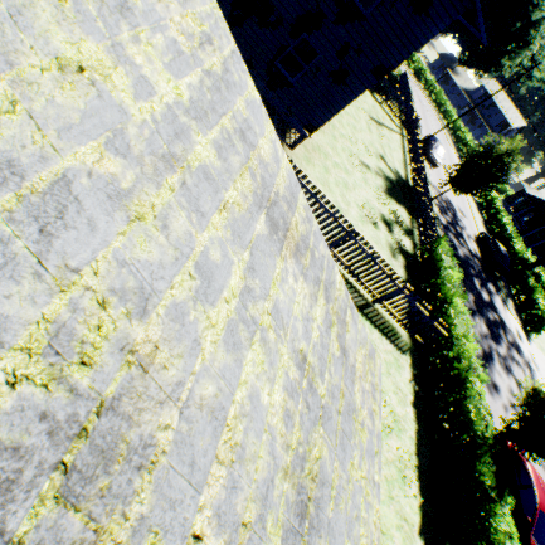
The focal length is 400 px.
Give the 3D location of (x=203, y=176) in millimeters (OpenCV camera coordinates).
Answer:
(-414, -583, 2378)

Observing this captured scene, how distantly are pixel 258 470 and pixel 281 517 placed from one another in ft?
1.19

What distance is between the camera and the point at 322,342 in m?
3.63

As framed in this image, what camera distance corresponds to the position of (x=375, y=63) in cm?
1388

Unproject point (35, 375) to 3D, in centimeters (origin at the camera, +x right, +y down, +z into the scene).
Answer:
(-74, 31, 132)

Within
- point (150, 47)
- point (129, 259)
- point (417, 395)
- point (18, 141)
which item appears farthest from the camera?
point (417, 395)

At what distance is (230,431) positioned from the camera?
219 centimetres

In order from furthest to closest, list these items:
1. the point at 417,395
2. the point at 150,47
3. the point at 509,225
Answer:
the point at 509,225 > the point at 417,395 > the point at 150,47

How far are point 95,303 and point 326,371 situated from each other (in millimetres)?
2424

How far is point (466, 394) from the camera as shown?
1481cm

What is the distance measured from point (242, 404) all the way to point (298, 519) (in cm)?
92

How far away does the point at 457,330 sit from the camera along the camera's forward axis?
17.1 m

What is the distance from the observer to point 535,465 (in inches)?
825

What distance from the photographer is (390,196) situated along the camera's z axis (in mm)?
24312

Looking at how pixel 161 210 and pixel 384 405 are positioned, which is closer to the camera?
pixel 161 210

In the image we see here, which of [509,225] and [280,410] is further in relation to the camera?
[509,225]

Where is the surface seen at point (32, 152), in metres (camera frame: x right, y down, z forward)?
(-0.85, -0.43, 1.41)

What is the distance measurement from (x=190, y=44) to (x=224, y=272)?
1.52 metres

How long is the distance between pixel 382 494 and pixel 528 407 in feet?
26.0

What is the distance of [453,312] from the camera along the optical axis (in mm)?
17549

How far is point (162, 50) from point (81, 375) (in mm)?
1813

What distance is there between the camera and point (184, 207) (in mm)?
2159
